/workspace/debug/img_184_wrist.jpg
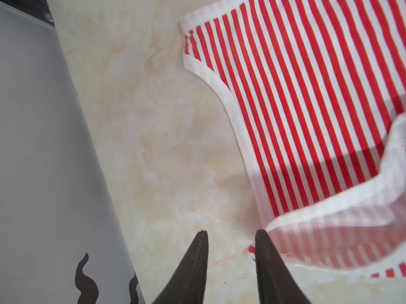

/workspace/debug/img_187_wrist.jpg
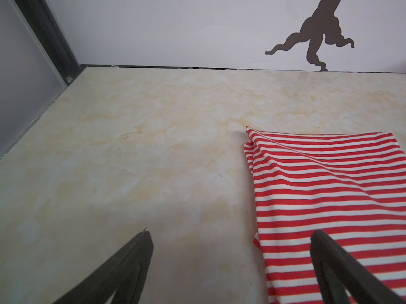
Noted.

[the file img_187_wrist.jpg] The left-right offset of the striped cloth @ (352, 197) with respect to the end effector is 13.6cm right.
